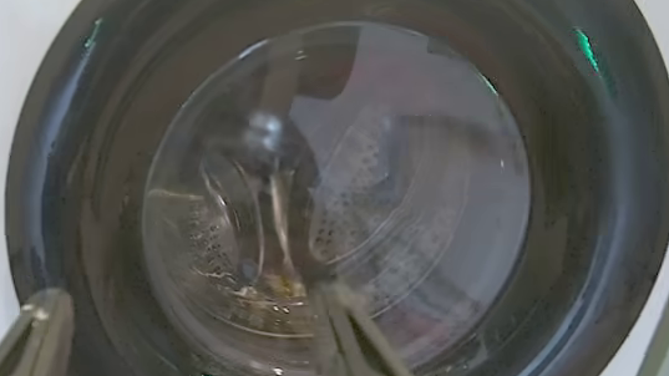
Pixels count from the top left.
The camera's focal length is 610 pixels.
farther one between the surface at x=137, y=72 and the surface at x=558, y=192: The surface at x=558, y=192
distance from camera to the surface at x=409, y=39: 45.9cm
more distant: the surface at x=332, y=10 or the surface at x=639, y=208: The surface at x=639, y=208
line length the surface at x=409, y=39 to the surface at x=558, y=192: 16.3cm
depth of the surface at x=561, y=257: 51.4cm
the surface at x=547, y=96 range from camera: 47.6cm
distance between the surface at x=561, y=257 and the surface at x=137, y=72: 35.0cm
